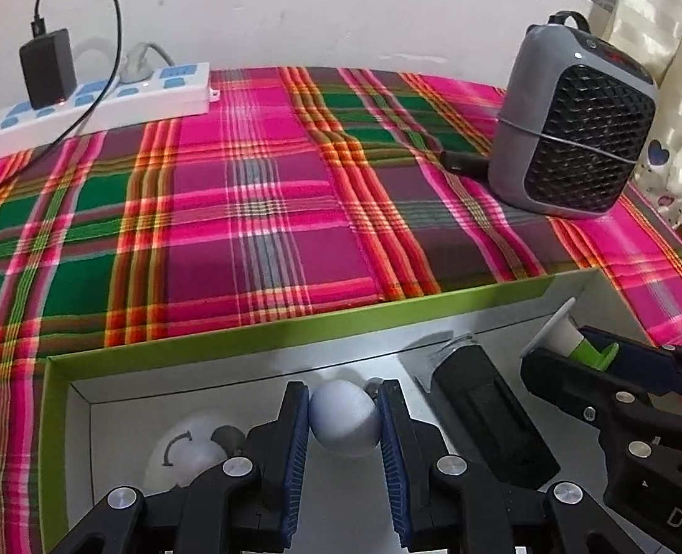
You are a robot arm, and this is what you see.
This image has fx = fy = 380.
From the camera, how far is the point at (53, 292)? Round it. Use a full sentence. In this image, the depth of the point at (53, 292) is roughly 6 in.
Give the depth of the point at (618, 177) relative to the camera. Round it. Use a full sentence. The photo places the point at (618, 177) at a depth of 8 in.
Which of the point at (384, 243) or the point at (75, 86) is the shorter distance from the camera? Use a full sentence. In the comparison between the point at (384, 243) and the point at (75, 86), the closer to the camera is the point at (384, 243).
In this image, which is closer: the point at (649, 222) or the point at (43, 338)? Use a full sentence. Of the point at (649, 222) and the point at (43, 338), the one in front from the camera's view is the point at (43, 338).
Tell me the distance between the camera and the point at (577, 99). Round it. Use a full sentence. The range from the camera to the point at (577, 99) is 7 in.
